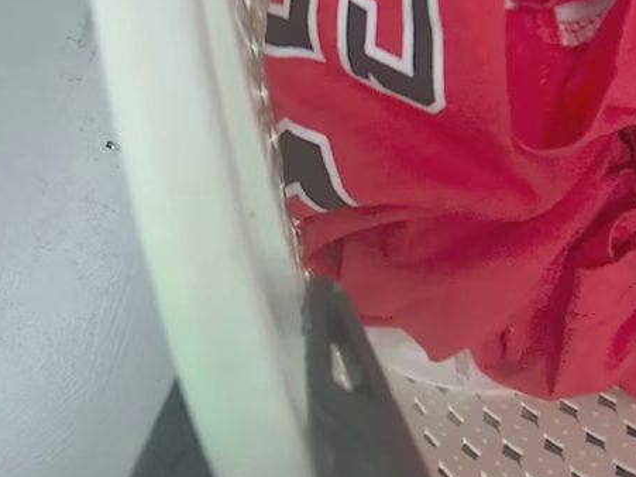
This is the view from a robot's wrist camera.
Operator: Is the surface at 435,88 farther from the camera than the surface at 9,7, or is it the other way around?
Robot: the surface at 9,7
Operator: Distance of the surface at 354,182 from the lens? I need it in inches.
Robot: approx. 8.1 in
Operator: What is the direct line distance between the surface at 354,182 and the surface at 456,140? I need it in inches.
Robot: approx. 1.2 in
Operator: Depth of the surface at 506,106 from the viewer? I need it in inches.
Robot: approx. 7.4 in
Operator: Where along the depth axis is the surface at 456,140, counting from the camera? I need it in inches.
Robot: approx. 7.9 in
